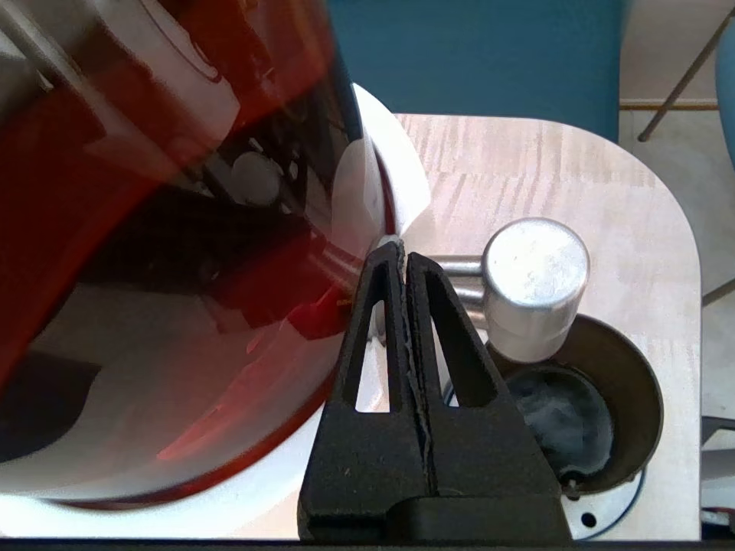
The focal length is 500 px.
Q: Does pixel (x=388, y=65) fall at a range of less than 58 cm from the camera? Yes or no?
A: No
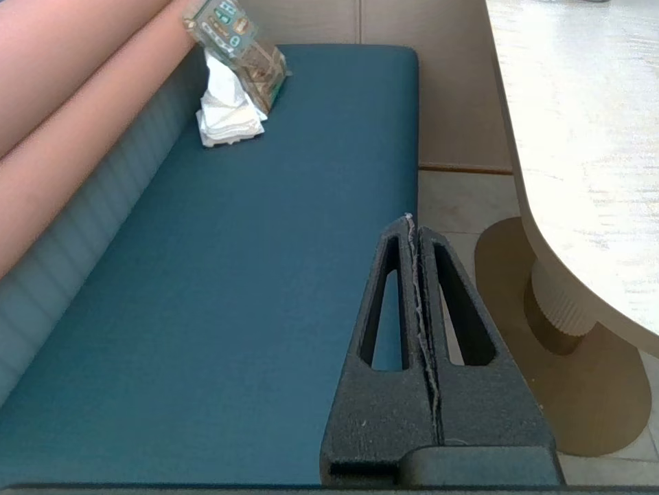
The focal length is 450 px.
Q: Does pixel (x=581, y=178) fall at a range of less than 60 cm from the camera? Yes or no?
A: Yes
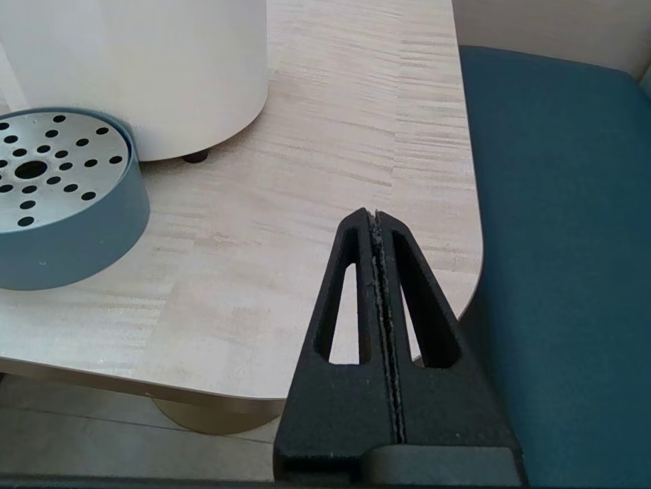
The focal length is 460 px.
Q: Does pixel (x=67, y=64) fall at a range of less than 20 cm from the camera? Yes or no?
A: No
